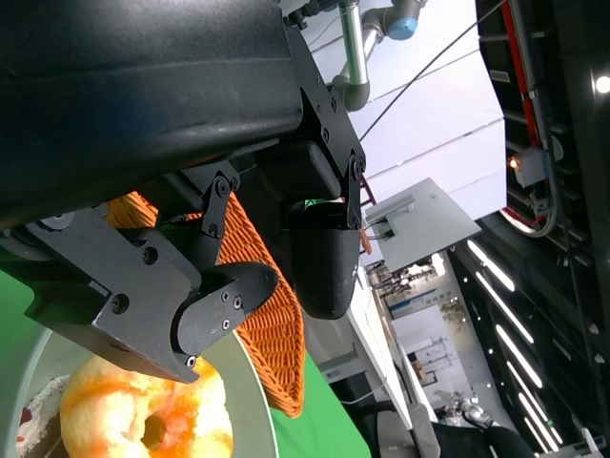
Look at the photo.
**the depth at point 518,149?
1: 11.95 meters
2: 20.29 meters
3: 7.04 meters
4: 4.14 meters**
4

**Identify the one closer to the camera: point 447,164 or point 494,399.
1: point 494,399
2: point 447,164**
2

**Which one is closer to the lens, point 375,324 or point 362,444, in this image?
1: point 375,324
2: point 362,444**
2

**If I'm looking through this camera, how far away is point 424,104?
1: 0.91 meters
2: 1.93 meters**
2

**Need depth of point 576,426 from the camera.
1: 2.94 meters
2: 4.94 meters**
2

